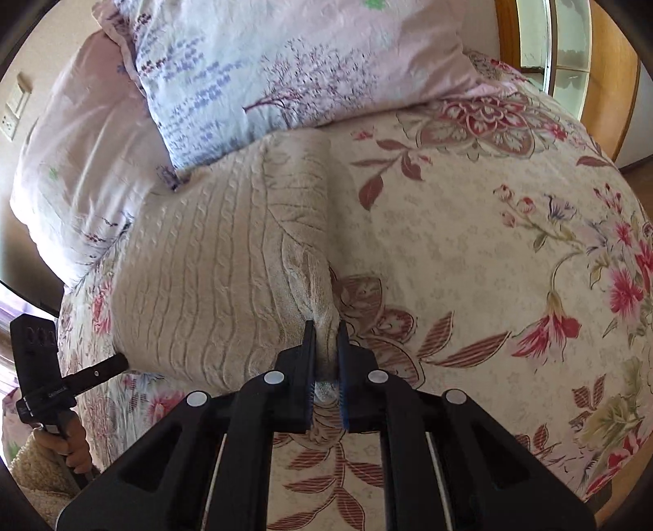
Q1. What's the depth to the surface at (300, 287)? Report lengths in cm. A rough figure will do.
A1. The surface at (300, 287) sits about 12 centimetres away.

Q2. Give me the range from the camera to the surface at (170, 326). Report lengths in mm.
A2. Roughly 144 millimetres from the viewpoint.

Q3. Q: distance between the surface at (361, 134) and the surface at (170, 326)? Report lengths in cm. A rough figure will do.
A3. Roughly 24 centimetres.

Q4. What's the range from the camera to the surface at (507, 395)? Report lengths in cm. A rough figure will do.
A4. Somewhere near 10 centimetres.

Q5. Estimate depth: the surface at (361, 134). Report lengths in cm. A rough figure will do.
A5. The surface at (361, 134) sits about 23 centimetres away.

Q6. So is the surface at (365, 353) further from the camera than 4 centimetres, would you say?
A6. yes

